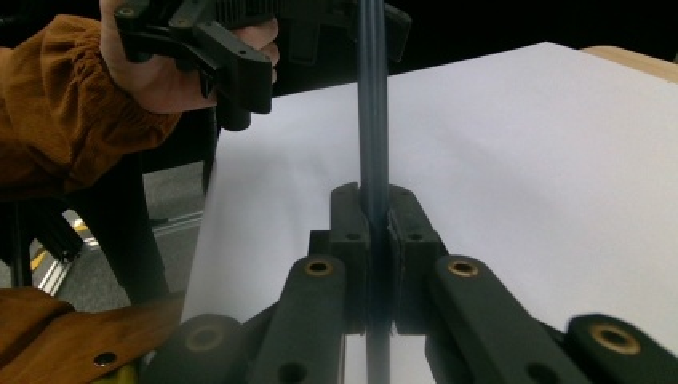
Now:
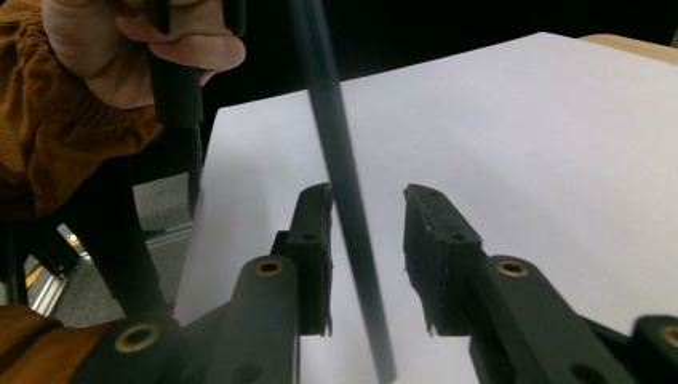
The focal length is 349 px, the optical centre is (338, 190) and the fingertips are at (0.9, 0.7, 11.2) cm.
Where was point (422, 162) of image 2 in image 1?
[424, 167]
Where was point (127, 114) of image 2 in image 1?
[157, 117]
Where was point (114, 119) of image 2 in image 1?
[147, 121]
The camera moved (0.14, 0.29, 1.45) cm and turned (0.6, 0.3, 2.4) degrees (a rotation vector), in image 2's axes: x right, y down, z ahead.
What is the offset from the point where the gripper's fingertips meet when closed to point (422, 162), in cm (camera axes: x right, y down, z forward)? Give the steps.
In image 1: (424, 167)
Lens distortion: small
Corrected for the turn = (424, 167) rotated by (-0.6, -0.3, -2.4) degrees = (421, 167)
Shift in y = 167 - 162 = 5 px, too small to triangulate
Depth by eye ~ 30.0 cm
Right of the camera = (x - centre x) * depth / focal length = (422 - 338) * 30.0 / 349 = 7.2 cm
Down from the camera = (y - centre y) * depth / focal length = (162 - 190) * 30.0 / 349 = -2.4 cm
From the fingertips = (right, down, depth) - fingertips = (7.2, -2.4, 30.0) - (0.9, 0.7, 11.2) = (6.3, -3.1, 18.8) cm
Would closing now pinch that exact spot? no
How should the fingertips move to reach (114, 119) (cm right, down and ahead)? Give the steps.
In image 1: (147, 121)
Lens distortion: small, but the shift is too small to rely on once the turn is undone
Depth by eye ~ 21.3 cm
Right of the camera = (x - centre x) * depth / focal length = (114 - 338) * 21.3 / 349 = -13.7 cm
Down from the camera = (y - centre y) * depth / focal length = (119 - 190) * 21.3 / 349 = -4.3 cm
From the fingertips = (right, down, depth) - fingertips = (-13.7, -4.3, 21.3) - (0.9, 0.7, 11.2) = (-14.6, -5.0, 10.1) cm
Would closing now pinch that exact spot? no
